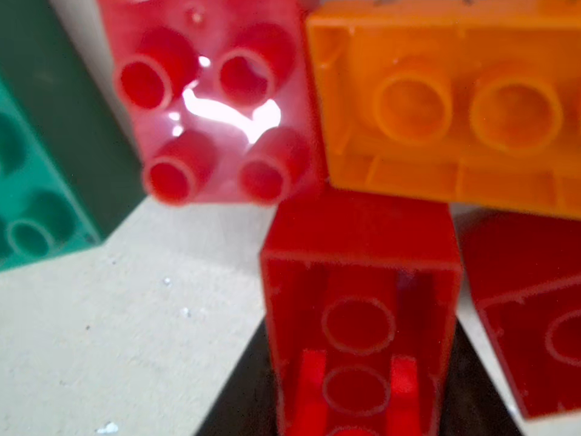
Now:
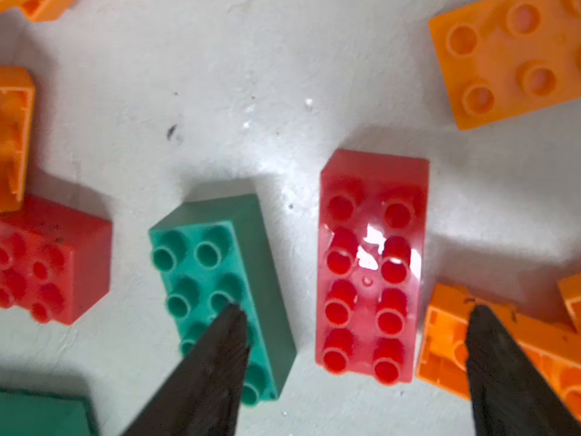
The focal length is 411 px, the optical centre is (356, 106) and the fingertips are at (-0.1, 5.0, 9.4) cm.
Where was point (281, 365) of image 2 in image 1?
[113, 194]
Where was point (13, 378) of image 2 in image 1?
out of view
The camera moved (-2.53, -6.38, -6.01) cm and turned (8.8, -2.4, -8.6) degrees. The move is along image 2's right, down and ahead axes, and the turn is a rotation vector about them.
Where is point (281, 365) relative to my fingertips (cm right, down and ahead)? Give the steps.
Same point in image 1: (113, 194)
Lens distortion: small
Without the rotation = (113, 194) rotated by (-8.8, 2.4, 8.6) degrees = (112, 222)
Shift in x = 112 − 281 = -169 px
Pixels from centre = 112 − 356 = -244 px
Depth = (focal length × move right − pixels from centre × move ahead) ÷ shift = (411 × (-2.53) − (-244) × (-6.01)) ÷ (-169) = (-1039.83 − 1466.44) ÷ (-169) = -2506.27 ÷ (-169) = 14.8 cm
Right of the camera ≈ -2.7 cm
Down from the camera ≈ 8.7 cm
Offset = (right, down, depth) − fingertips = (-2.7, 8.7, 14.8) − (-0.1, 5.0, 9.4) = (-2.6, 3.7, 5.4) cm
Between the fingers? no
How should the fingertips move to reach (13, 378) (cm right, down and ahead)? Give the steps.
Same point in image 1: out of view, so can't triangulate
Depth ≈ 19.3 cm
Right of the camera ≈ -16.2 cm
Down from the camera ≈ 12.0 cm
Offset = (right, down, depth) − fingertips = (-16.2, 12.0, 19.3) − (-0.1, 5.0, 9.4) = (-16.1, 7.0, 9.9) cm
Between the fingers? no
